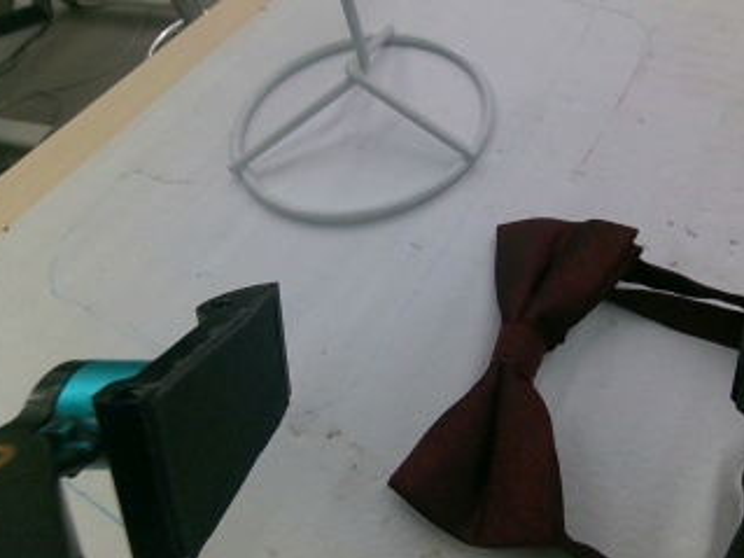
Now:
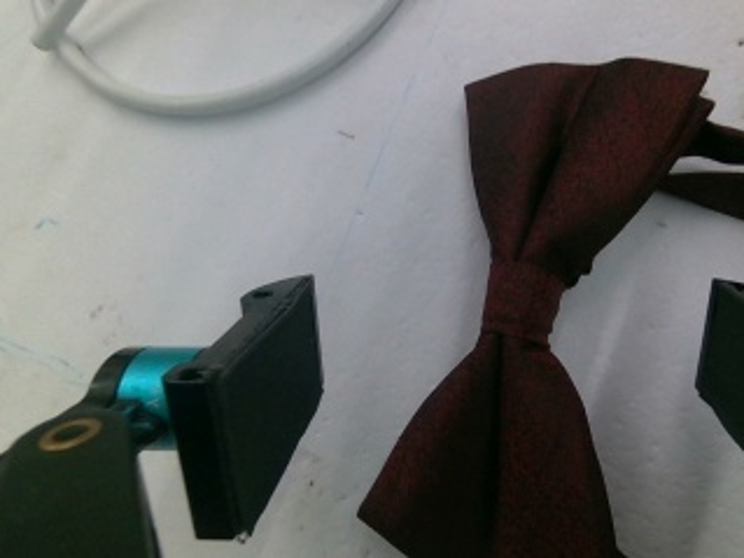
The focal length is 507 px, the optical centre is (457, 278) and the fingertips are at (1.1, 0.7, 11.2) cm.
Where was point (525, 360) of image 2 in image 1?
[517, 385]
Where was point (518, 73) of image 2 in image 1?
[530, 222]
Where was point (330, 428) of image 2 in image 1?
[372, 429]
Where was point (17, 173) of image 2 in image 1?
[193, 242]
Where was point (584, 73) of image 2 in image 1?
[570, 226]
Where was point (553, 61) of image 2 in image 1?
[552, 218]
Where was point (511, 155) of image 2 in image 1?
[521, 265]
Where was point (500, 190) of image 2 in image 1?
[511, 283]
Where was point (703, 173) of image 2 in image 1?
[638, 291]
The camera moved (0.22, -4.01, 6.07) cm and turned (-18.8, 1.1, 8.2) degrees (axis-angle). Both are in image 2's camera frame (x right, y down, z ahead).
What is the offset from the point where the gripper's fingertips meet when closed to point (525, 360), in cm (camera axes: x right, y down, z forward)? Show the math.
In image 1: (517, 385)
Lens distortion: small
With the camera's turn undone = (517, 385) rotated by (18.8, -1.1, -8.2) degrees = (509, 208)
Shift in y = 208 − 360 = -152 px
Pixels from centre = 208 − 278 = -70 px
Depth = (focal length × move down − pixels from centre × move ahead) ÷ shift = (507 × (-4.01) − (-70) × 6.07) ÷ (-152) = (-2033.07 − (-424.9)) ÷ (-152) = -1608.17 ÷ (-152) = 10.6 cm
Right of the camera = (x − centre x) × depth ÷ focal length = (525 − 457) × 10.6 ÷ 507 = 1.4 cm
Down from the camera = (y − centre y) × depth ÷ focal length = (360 − 278) × 10.6 ÷ 507 = 1.7 cm
Offset = (right, down, depth) − fingertips = (1.4, 1.7, 10.6) − (1.1, 0.7, 11.2) = (0.3, 1.0, -0.6) cm
Is that point where the fingertips would close? yes
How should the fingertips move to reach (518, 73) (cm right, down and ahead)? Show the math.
In image 1: (530, 222)
Lens distortion: small
With the camera's turn undone = (530, 222) rotated by (18.8, -1.1, -8.2) degrees = (505, 31)
Shift in y = 31 − 73 = -42 px
Pixels from centre = 31 − 278 = -247 px
Depth = (focal length × move down − pixels from centre × move ahead) ÷ shift = (507 × (-4.01) − (-247) × 6.07) ÷ (-42) = (-2033.07 − (-1499.29)) ÷ (-42) = -533.78 ÷ (-42) = 12.7 cm
Right of the camera = (x − centre x) × depth ÷ focal length = (518 − 457) × 12.7 ÷ 507 = 1.5 cm
Down from the camera = (y − centre y) × depth ÷ focal length = (73 − 278) × 12.7 ÷ 507 = -5.1 cm
Offset = (right, down, depth) − fingertips = (1.5, -5.1, 12.7) − (1.1, 0.7, 11.2) = (0.4, -5.8, 1.5) cm
Is that point where the fingertips would close? no
